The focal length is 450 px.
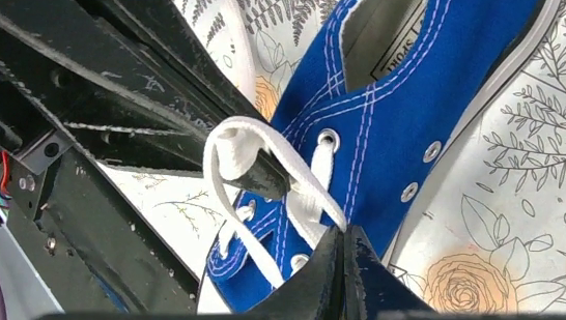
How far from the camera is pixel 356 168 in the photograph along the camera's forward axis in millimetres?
153

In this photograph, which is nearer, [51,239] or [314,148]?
[314,148]

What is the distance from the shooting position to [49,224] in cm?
40.3

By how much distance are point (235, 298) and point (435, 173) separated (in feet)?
0.355

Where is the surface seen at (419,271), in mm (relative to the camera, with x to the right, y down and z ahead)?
(62, 51, 196)

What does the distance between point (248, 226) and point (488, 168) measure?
0.104 m

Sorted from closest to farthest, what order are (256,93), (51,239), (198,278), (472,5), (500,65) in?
(472,5) → (500,65) → (256,93) → (198,278) → (51,239)

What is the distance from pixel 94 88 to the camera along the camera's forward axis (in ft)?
0.559

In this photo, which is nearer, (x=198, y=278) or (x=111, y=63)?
(x=111, y=63)

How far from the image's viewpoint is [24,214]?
43.1 centimetres

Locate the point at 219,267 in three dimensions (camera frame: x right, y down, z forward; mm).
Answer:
(-30, 52, 219)

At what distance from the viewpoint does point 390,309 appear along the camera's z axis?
7.8cm

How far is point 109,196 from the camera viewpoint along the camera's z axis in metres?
0.353

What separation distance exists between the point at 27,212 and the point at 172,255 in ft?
0.589

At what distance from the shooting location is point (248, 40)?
25.7 cm

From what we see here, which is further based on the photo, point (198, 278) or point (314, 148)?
point (198, 278)

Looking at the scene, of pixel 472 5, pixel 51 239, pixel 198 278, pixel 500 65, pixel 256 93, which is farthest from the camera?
pixel 51 239

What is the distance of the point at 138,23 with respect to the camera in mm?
143

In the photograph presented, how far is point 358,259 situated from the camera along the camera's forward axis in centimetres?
10.7

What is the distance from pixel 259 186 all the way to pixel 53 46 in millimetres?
71

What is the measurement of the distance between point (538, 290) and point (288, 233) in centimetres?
10.2

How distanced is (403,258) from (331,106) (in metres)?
0.088

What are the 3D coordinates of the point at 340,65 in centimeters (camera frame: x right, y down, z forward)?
(2.0, -3.2, 15.4)
